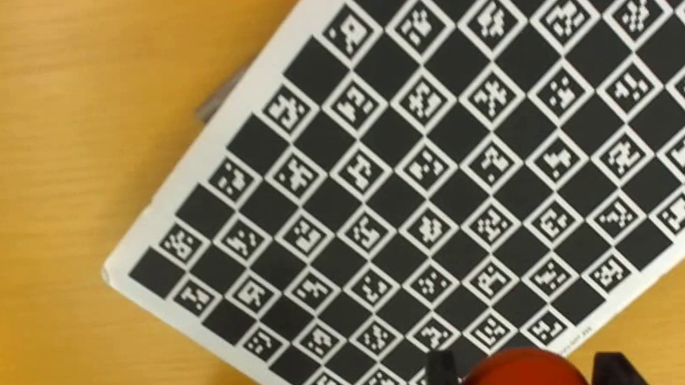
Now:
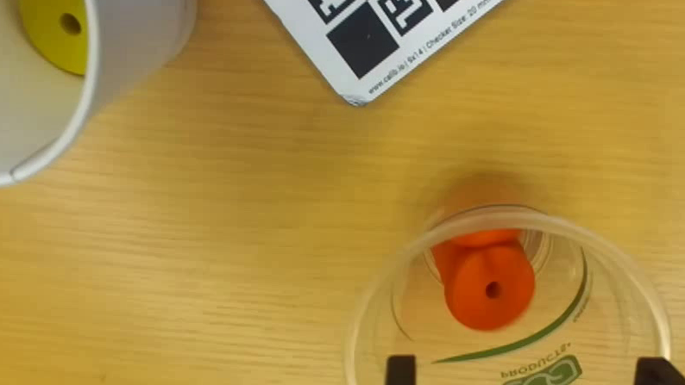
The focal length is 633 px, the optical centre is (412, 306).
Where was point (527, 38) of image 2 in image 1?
out of view
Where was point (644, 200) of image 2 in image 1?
out of view
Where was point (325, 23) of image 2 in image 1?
out of view
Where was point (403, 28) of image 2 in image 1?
out of view
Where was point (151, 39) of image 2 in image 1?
out of view
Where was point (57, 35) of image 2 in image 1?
out of view
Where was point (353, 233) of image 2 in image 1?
out of view
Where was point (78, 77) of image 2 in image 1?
out of view
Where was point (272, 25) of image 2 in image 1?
out of view
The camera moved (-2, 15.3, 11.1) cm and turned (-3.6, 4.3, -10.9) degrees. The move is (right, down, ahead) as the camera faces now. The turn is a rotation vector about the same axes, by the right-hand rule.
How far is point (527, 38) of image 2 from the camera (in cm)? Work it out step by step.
Match in image 1: out of view, so can't triangulate
Estimated depth ≈ 24.3 cm
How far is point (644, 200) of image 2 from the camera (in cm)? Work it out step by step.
Match in image 1: out of view, so can't triangulate
Estimated depth ≈ 27.2 cm
